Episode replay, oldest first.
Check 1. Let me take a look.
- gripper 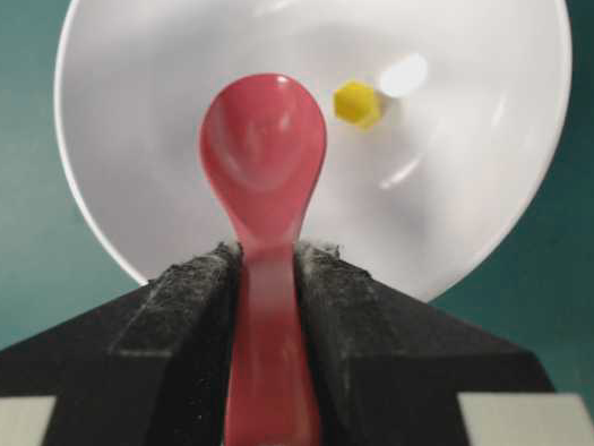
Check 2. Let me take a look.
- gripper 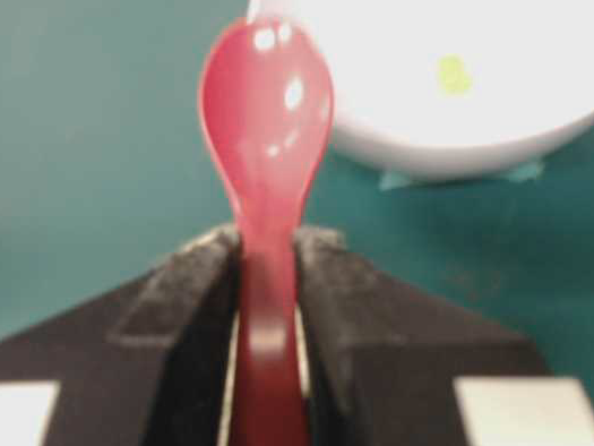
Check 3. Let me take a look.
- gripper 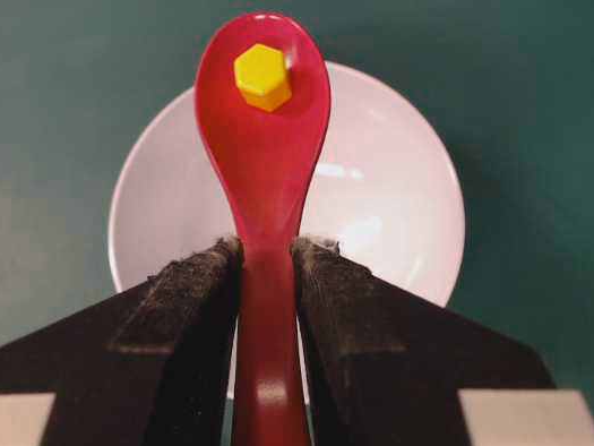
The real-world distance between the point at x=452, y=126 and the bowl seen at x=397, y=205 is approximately six centimetres.
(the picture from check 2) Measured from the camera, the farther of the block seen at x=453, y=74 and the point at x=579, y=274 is the block seen at x=453, y=74.
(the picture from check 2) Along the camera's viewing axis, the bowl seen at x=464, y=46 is thirty-four centimetres out.
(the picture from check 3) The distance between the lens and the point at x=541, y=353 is thirty-six centimetres.
